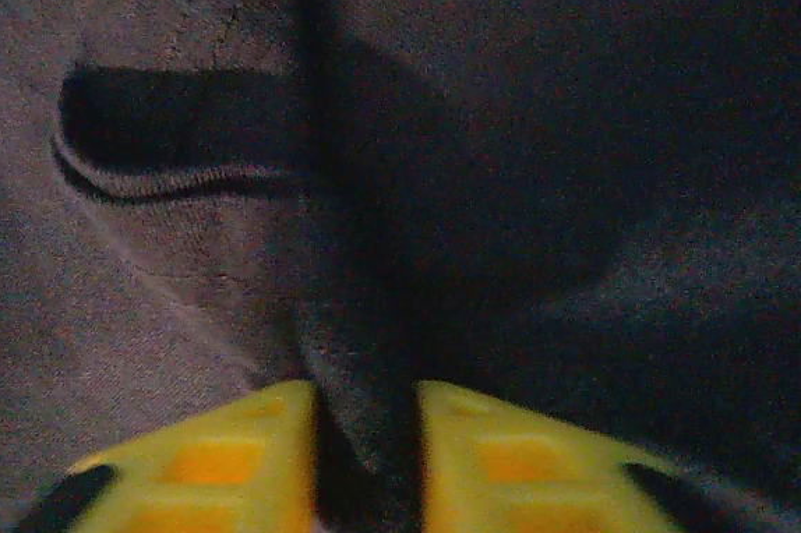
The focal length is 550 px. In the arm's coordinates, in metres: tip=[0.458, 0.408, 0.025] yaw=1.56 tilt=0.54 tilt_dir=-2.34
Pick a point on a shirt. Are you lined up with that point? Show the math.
Shirt: at (369, 324)
Where the gripper would land: (364, 406)
Error right in the image ≈ 0.003 m
Error up in the image ≈ 0.016 m
Image right, in the arm's axes = (cos(yaw), sin(yaw)) = (cos(1.56), sin(1.56)) = (0.011, 1.000)
Image up, in the arm's axes = (-sin(yaw), cos(yaw)) = (-1.000, 0.011)
Move = error right × image right + error up × image up = 0.003 × (0.011, 1.000) + 0.016 × (-1.000, 0.011) = (-0.016, 0.003) m
Goal = tip + move = (0.458, 0.408) + (-0.016, 0.003) = (0.442, 0.411) m
Distance to move = √((-0.016)² + 0.003²) = 0.016 m
Lined up (within 0.02 m)? 0.016 < 0.02, so yes
